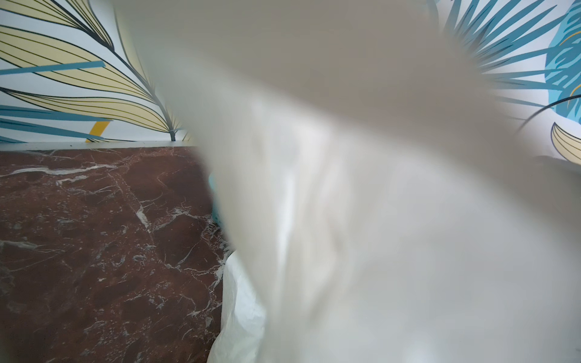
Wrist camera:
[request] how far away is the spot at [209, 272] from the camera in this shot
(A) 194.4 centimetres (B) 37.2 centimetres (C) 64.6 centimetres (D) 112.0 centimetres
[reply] B
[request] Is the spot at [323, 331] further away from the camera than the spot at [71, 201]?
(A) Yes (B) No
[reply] B
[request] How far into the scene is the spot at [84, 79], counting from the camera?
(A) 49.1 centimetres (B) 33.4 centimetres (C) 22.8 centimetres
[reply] B
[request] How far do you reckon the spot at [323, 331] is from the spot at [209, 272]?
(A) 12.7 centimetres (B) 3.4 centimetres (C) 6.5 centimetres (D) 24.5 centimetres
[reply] D
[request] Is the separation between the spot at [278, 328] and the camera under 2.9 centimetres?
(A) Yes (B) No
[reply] B
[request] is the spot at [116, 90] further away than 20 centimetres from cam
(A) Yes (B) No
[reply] A
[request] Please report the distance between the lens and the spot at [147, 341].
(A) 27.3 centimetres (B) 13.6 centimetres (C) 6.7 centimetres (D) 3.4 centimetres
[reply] A
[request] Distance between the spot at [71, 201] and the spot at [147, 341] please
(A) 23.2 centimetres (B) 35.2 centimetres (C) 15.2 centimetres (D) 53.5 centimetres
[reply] A
